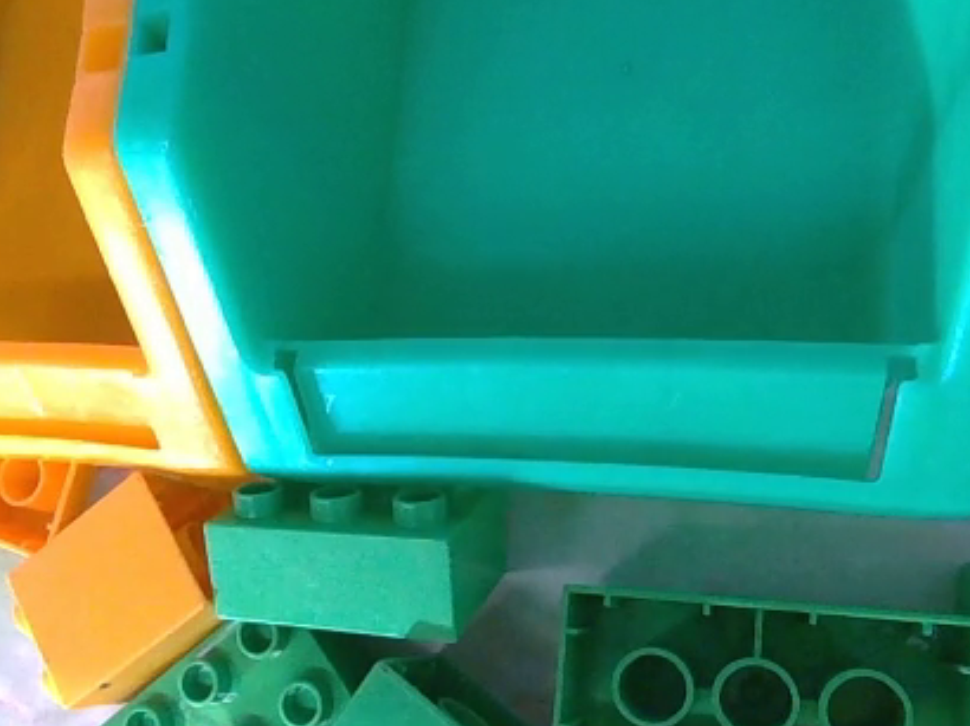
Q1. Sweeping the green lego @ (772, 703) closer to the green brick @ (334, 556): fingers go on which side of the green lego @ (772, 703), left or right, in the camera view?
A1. right

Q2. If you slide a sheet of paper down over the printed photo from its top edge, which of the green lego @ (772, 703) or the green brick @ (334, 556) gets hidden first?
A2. the green brick

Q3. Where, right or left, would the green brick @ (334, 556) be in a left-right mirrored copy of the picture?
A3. right

